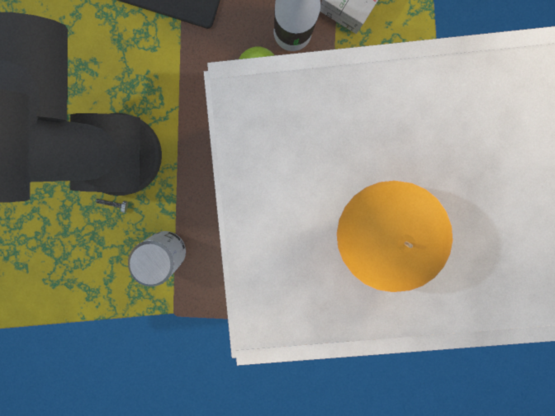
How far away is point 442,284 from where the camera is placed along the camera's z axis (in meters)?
0.415

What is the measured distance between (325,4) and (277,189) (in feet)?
1.629

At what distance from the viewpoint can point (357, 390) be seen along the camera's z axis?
65.38 inches

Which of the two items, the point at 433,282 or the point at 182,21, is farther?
the point at 182,21

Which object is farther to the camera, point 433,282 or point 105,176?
point 105,176

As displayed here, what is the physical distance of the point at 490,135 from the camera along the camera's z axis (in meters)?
0.407

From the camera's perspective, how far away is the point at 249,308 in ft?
1.358

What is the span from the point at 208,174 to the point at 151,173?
0.092 metres

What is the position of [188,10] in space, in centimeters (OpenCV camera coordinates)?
(-13.9, -30.9, 83.4)

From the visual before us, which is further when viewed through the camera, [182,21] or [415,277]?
[182,21]

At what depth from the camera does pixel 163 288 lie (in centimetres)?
88.1

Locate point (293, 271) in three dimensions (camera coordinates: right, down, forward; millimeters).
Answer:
(12, 49, 412)

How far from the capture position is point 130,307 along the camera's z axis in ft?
2.894

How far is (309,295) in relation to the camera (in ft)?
1.358

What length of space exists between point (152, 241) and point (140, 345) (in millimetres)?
991

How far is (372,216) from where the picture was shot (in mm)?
347

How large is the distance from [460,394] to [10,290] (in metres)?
1.347
